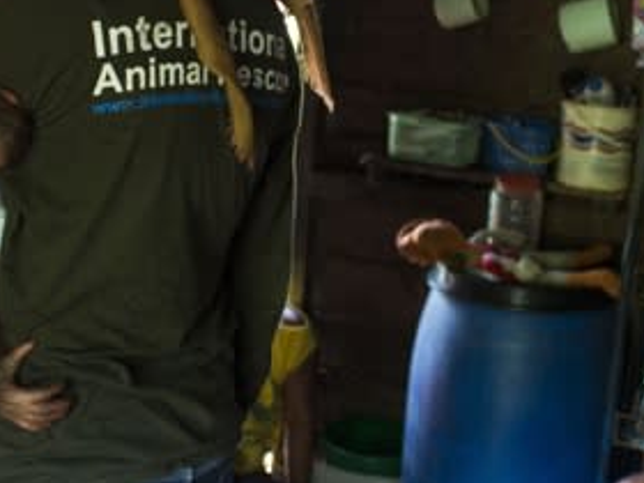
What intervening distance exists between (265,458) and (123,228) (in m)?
2.47

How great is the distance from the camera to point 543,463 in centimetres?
316

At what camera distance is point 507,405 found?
3.13 meters

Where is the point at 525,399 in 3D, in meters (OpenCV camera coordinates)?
(0.51, 0.39, 3.12)

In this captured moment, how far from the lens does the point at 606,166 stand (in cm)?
327

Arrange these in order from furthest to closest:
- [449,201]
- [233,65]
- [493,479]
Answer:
[449,201] → [493,479] → [233,65]

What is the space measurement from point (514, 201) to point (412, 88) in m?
0.57

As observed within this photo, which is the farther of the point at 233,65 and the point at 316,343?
the point at 316,343

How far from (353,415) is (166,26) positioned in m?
2.65

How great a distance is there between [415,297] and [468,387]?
29.5 inches

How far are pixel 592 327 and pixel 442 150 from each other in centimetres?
71

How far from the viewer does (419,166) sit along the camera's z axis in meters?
3.59

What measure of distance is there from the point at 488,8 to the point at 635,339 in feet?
3.42

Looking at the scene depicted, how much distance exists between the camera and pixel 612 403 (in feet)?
10.2

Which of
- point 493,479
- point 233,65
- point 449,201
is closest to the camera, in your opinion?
point 233,65

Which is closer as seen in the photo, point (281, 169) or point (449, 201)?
point (281, 169)

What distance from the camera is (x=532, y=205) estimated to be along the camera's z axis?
343cm

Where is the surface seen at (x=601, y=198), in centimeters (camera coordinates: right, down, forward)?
(75, -11, 329)

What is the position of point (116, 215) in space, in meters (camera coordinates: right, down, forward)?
(-0.23, -0.03, 1.39)

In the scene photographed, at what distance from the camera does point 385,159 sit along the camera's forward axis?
3685 millimetres

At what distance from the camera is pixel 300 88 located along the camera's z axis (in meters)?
1.69

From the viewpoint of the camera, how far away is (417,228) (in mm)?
3415

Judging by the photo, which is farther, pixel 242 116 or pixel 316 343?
pixel 316 343
